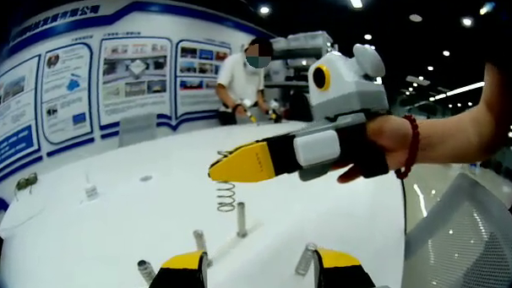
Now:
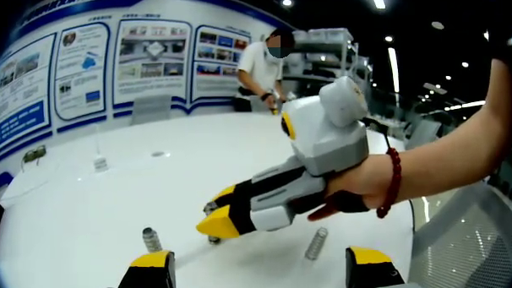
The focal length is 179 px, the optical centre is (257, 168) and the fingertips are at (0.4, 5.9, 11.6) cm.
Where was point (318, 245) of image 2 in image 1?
[307, 260]
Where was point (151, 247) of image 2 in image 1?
[147, 277]
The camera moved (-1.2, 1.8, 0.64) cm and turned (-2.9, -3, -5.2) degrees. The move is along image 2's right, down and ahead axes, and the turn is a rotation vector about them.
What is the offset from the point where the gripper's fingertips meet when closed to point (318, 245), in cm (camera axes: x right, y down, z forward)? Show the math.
Match in image 1: (307, 260)
Lens distortion: too large to triangulate
Depth ≈ 20.2 cm
Right of the camera ≈ 7.8 cm
Down from the camera ≈ 9.8 cm
Offset = (right, down, depth) − fingertips = (7.8, 9.8, 20.2) − (0.4, 5.9, 11.6) = (7.4, 3.9, 8.6) cm
Between the fingers? no
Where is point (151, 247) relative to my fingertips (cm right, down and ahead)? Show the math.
Match in image 1: (147, 277)
Lens distortion: too large to triangulate
Depth ≈ 13.9 cm
Right of the camera ≈ -10.2 cm
Down from the camera ≈ 7.6 cm
Offset = (right, down, depth) − fingertips = (-10.2, 7.6, 13.9) − (0.4, 5.9, 11.6) = (-10.6, 1.7, 2.3) cm
Between the fingers? no
